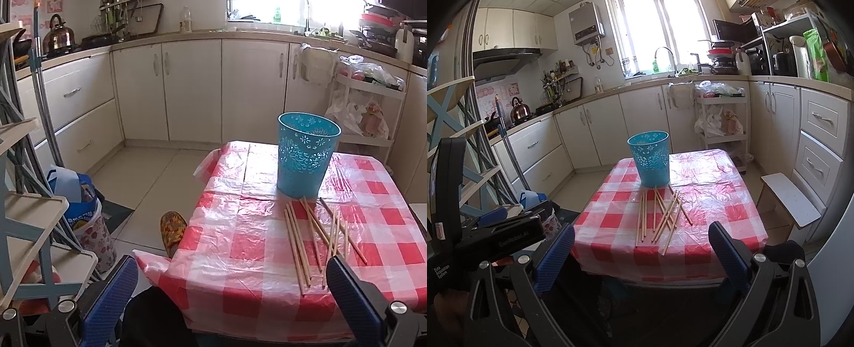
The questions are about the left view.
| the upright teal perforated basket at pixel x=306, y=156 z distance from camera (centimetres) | 42 |
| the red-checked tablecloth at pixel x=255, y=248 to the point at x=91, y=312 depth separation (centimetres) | 30 |
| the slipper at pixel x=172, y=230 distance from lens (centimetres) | 83 |
